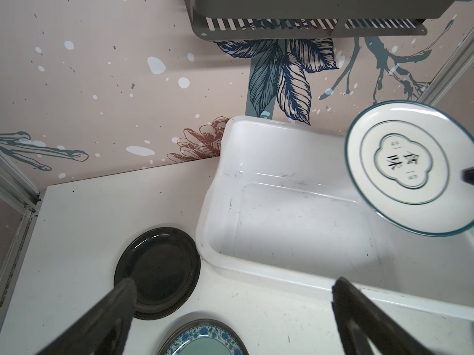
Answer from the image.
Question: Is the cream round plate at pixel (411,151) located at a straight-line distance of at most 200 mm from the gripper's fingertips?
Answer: no

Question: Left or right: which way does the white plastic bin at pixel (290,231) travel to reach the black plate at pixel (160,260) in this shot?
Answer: left

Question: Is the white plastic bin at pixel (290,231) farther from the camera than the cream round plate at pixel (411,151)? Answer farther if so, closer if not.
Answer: farther

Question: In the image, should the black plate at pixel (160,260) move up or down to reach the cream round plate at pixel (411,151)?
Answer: up

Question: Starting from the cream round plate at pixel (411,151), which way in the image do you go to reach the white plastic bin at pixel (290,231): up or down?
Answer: down

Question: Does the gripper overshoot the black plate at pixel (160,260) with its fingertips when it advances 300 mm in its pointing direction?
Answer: yes

